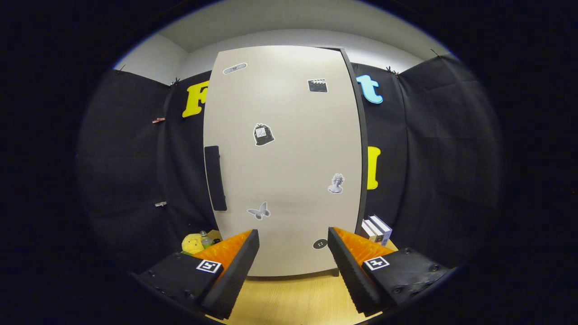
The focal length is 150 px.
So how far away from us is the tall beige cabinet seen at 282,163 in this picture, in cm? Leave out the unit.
29.8
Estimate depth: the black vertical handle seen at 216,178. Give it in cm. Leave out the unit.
27.4
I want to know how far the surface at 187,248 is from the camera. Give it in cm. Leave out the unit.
48.5
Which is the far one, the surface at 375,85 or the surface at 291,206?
surface at 375,85
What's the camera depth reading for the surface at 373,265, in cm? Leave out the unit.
6.1
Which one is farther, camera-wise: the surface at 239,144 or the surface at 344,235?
surface at 239,144
